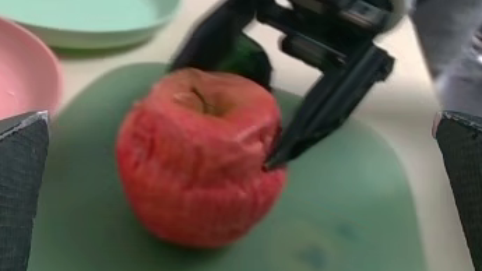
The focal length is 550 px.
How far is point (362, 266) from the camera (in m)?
0.263
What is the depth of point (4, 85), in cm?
32.7
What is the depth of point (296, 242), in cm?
26.6
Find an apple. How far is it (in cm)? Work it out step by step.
Position in the image: (197, 137)
Endpoints: (192, 69), (208, 246)
Span in the image = √((208 - 192)² + (246 - 69)²) = 178 px
Actual span ≈ 7.8 cm
Distance = focal length · actual span / span in the image = 550 · 7.8 / 178 = 24.1 cm
